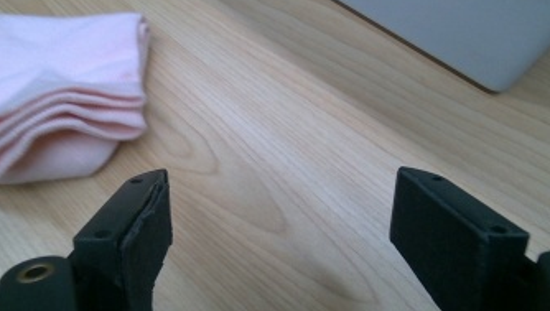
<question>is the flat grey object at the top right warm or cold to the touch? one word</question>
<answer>unknown</answer>
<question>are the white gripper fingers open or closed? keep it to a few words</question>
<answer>they're black, not white, and open</answer>
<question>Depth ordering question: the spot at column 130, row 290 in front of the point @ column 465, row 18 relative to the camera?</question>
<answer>Yes.</answer>
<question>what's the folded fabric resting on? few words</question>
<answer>the wood-grain surface</answer>
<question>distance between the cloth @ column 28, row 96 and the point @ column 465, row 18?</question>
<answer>About 179 millimetres.</answer>
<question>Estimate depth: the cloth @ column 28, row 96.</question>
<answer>About 125 millimetres.</answer>
